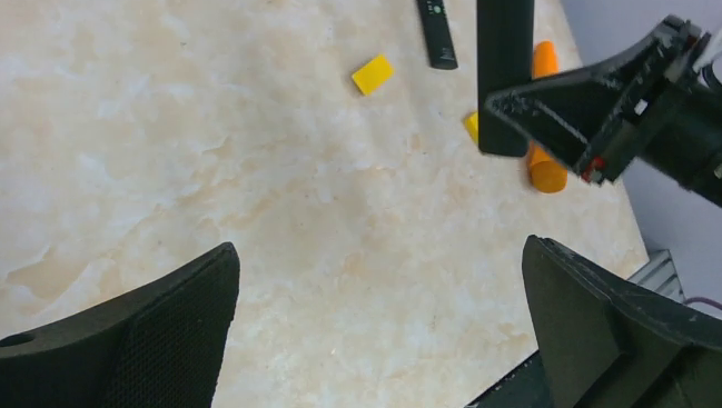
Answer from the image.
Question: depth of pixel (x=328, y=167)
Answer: About 0.454 m.

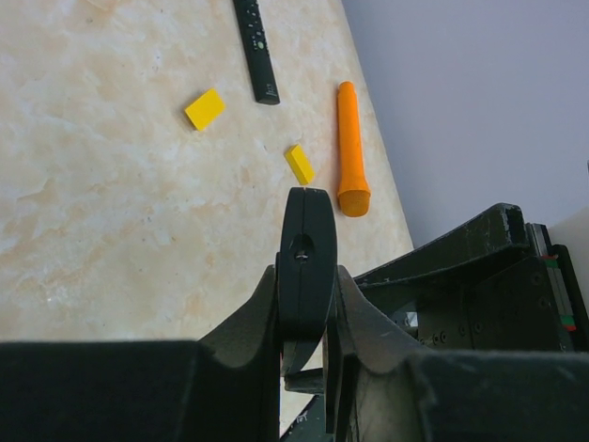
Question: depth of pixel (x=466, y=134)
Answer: About 0.773 m.

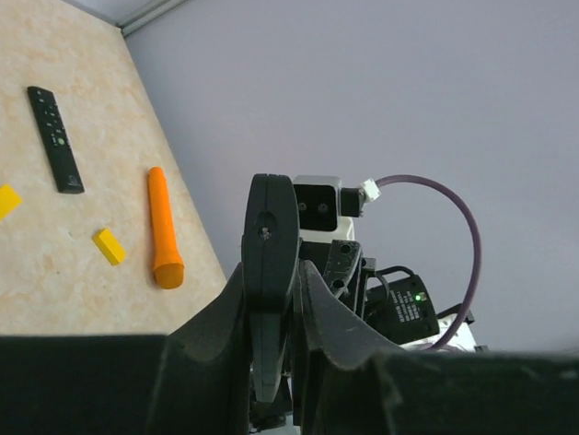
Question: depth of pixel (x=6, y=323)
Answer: About 0.385 m.

